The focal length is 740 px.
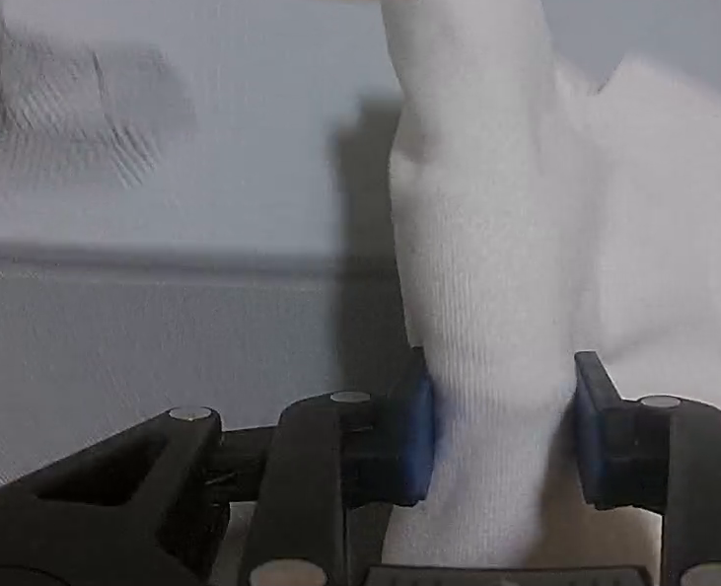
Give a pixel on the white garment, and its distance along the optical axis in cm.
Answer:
(714, 220), 20.4 cm

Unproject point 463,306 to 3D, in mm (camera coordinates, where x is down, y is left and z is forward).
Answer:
(3, -20, 143)

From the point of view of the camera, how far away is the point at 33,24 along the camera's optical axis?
0.251 m

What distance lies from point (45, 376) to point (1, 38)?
131 mm

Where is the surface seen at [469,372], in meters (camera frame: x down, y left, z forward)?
(0.015, -0.021, 0.141)

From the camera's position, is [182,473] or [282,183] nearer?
[182,473]

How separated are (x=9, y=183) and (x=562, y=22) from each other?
0.841ft

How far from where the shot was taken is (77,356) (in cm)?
21.0

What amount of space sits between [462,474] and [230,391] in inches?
3.78

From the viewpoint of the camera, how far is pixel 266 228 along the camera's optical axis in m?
0.244

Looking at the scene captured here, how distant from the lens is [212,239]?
0.779 ft

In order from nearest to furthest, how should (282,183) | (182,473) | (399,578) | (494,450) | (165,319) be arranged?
1. (399,578)
2. (182,473)
3. (494,450)
4. (165,319)
5. (282,183)

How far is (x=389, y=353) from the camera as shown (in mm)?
237

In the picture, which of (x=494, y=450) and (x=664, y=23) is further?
(x=664, y=23)

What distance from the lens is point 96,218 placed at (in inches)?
9.01

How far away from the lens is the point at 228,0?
0.280m

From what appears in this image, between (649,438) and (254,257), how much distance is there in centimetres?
16.0

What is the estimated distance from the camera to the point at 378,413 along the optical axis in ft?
0.371
